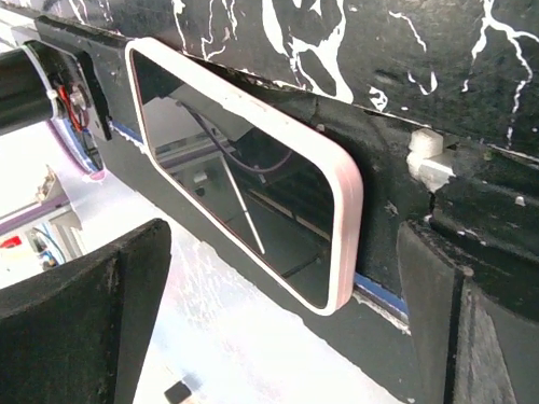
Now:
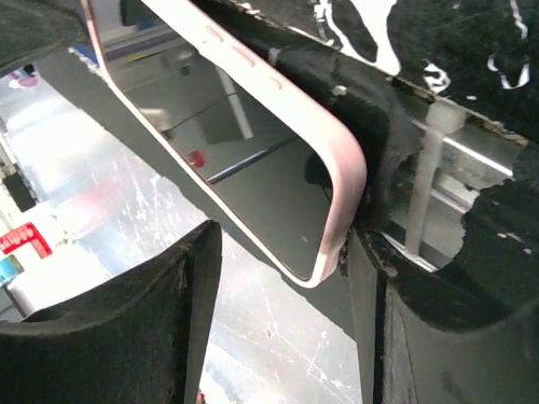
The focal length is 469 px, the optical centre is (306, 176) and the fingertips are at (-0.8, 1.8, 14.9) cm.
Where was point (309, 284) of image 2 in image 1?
[326, 312]
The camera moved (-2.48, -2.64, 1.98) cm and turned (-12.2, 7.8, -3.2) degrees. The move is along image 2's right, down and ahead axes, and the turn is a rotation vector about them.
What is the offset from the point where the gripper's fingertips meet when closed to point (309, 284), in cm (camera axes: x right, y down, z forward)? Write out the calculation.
In image 1: (326, 312)
Lens distortion: small
Without the rotation = (326, 312) rotated by (12.2, -7.8, 3.2) degrees = (258, 208)
Parallax in y = 208 - 284 = -76 px
Pixels from centre = 208 - 176 = 32 px
Depth = (focal length * move down - pixels from centre * move ahead) / parallax = (469 * (-2.64) - 32 * 1.98) / (-76) = (-1238.16 - 63.36) / (-76) = -1301.52 / (-76) = 17.1 cm
Right of the camera = (x - centre x) * depth / focal length = (309 - 306) * 17.1 / 469 = 0.1 cm
Down from the camera = (y - centre y) * depth / focal length = (284 - 176) * 17.1 / 469 = 3.9 cm
From the fingertips = (right, down, depth) - fingertips = (0.1, 3.9, 17.1) - (-0.8, 1.8, 14.9) = (0.9, 2.1, 2.2) cm
Between the fingers? no
